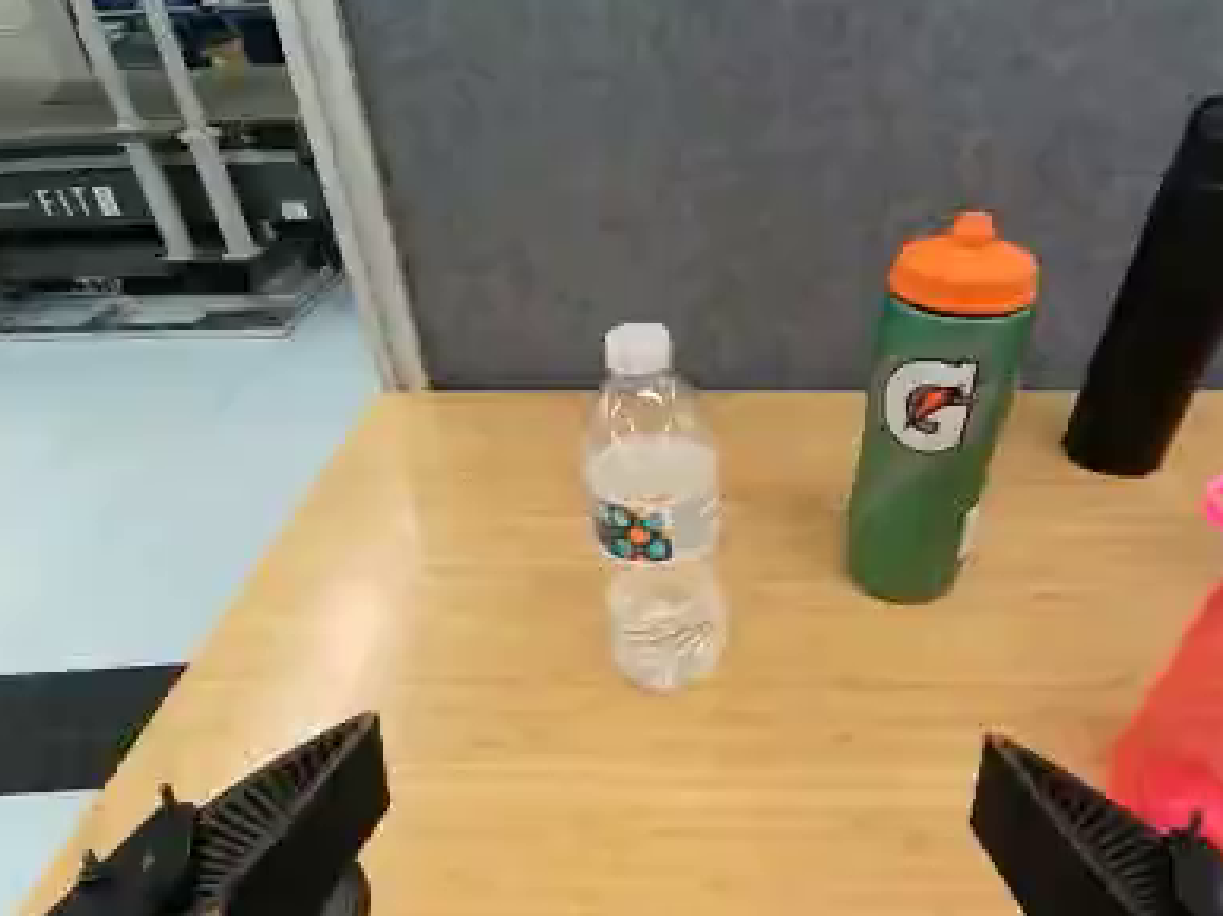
the orange cap at (961, 274) width across: 6.6 cm
the orange cap at (961, 274) z distance from camera: 34.9 cm
